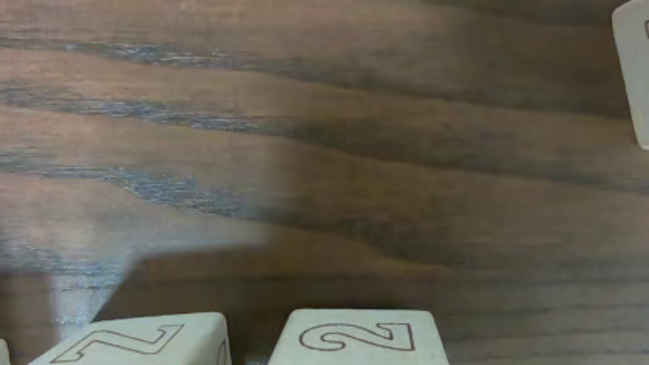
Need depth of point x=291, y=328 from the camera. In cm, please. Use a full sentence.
Point x=291, y=328 sits 9.2 centimeters from the camera.

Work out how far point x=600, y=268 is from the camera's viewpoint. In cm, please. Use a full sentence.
The estimated depth of point x=600, y=268 from the camera is 10.4 centimeters.

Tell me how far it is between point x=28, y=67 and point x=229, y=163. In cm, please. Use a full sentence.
A string stretched from point x=28, y=67 to point x=229, y=163 would measure 4.4 centimeters.

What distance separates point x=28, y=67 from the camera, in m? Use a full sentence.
In this image, the depth of point x=28, y=67 is roughly 0.106 meters.

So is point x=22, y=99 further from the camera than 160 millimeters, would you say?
no

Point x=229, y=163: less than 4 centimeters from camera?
no

